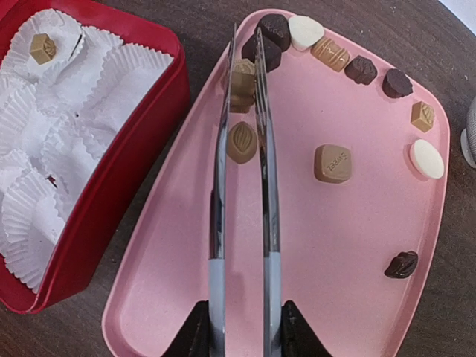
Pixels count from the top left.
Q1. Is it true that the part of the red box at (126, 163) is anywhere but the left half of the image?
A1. no

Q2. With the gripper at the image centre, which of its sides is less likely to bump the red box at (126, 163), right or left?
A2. right

